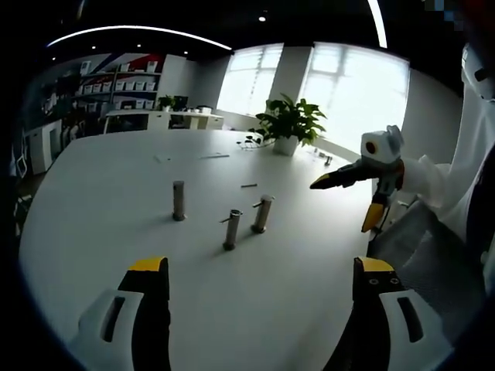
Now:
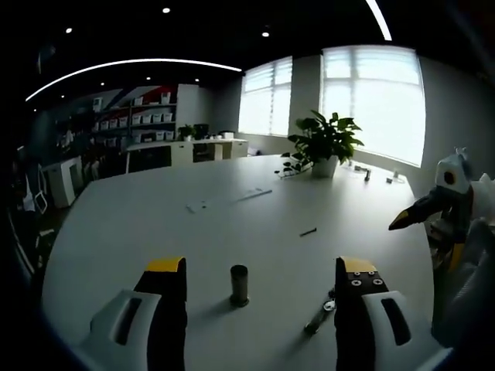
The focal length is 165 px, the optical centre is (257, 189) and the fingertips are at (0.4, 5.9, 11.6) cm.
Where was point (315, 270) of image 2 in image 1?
[246, 210]
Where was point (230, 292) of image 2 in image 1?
[174, 212]
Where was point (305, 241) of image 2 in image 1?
[244, 191]
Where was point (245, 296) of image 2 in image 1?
[182, 213]
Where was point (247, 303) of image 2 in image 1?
[183, 219]
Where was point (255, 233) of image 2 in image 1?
[205, 180]
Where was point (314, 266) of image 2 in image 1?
[246, 207]
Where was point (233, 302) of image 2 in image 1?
[174, 217]
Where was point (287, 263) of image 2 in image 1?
[224, 202]
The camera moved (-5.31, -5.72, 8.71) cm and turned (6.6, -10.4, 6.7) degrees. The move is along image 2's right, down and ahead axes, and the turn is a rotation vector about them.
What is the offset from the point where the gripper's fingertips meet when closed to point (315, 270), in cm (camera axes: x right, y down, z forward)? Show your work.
Same point in image 1: (246, 210)
Lens distortion: too large to triangulate
Estimated depth ≈ 24.3 cm
Right of the camera ≈ 9.9 cm
Down from the camera ≈ 13.8 cm
Offset = (right, down, depth) - fingertips = (9.9, 13.8, 24.3) - (0.4, 5.9, 11.6) = (9.5, 7.9, 12.7) cm
Between the fingers? no
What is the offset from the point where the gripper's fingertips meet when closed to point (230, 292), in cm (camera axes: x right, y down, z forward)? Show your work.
Same point in image 1: (174, 212)
Lens distortion: too large to triangulate
Estimated depth ≈ 19.6 cm
Right of the camera ≈ -3.8 cm
Down from the camera ≈ 14.6 cm
Offset = (right, down, depth) - fingertips = (-3.8, 14.6, 19.6) - (0.4, 5.9, 11.6) = (-4.2, 8.7, 8.0) cm
Between the fingers? no
